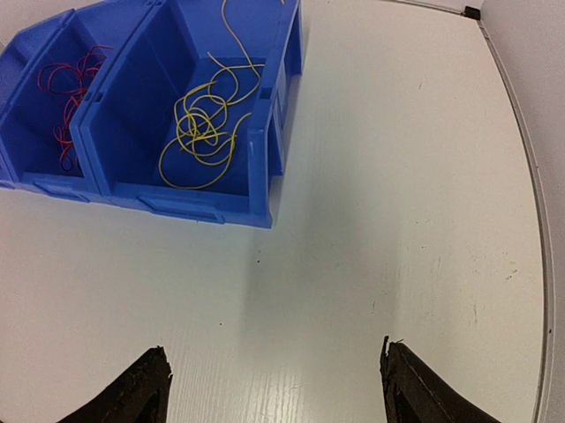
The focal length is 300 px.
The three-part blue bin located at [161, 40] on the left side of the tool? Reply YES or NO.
YES
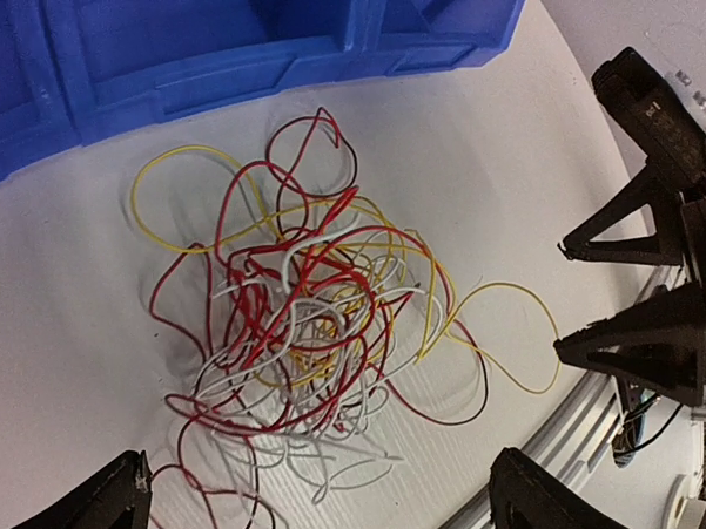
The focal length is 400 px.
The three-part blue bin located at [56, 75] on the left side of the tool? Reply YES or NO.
YES
